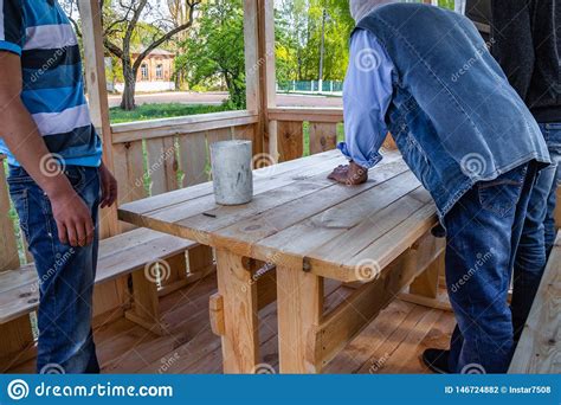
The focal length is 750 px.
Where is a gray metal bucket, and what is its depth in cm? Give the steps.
Position in the image: (232, 172)
Edges: (230, 141), (234, 204)
Apparent size = √((234 − 230)² + (204 − 141)²) = 63 px
Physical size ≈ 23.2 cm
Distance = focal length × physical size / apparent size = 750 × 23.2 / 63 = 276.2 cm
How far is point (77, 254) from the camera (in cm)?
266.4
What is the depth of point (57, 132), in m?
2.591
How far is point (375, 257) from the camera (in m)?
2.304
